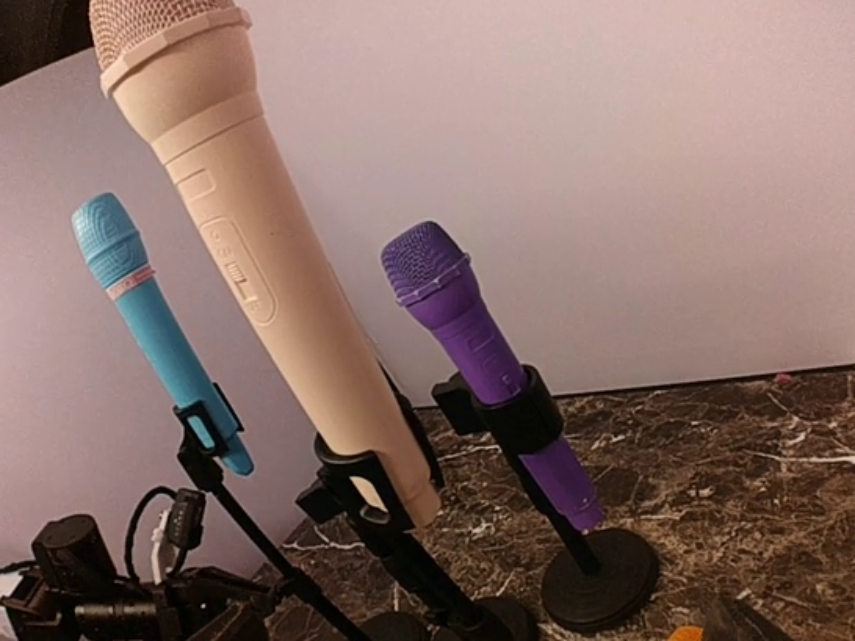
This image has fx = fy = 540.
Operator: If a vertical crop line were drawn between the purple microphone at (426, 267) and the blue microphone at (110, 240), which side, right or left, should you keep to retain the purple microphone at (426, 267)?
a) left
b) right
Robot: b) right
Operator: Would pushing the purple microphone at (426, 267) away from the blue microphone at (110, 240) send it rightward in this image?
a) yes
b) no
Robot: a) yes
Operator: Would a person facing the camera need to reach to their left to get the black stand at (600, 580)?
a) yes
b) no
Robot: a) yes
